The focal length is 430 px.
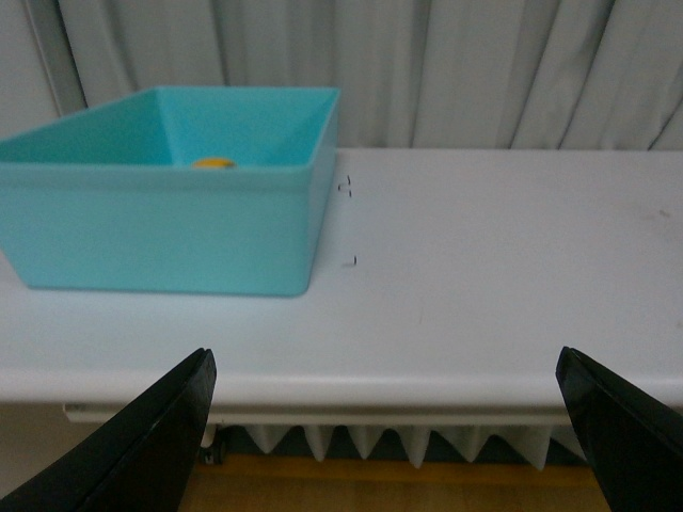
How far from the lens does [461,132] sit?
61.4 centimetres

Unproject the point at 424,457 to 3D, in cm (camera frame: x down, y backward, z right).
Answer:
(41.6, -90.5, 17.7)

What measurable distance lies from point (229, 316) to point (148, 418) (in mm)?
269

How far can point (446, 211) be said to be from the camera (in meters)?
0.504

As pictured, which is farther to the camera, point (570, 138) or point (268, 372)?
point (570, 138)

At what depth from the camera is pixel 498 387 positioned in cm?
28.5

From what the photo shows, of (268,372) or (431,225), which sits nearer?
(268,372)

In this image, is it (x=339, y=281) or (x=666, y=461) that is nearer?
(x=666, y=461)

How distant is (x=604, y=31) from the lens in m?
0.544

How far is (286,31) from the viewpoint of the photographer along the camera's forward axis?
0.553m

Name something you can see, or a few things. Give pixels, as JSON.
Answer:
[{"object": "teal box", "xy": [160, 229]}, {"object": "yellow beetle toy", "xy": [212, 163]}]

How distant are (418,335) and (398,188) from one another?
0.285 metres

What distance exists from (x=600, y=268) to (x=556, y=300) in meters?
0.087

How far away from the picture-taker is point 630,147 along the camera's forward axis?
2.118 feet

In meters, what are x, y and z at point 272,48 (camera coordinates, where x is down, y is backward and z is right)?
(-0.285, -0.564, -0.091)

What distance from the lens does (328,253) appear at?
0.418 metres

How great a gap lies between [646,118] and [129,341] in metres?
0.708

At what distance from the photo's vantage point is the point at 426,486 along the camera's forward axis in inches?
34.73
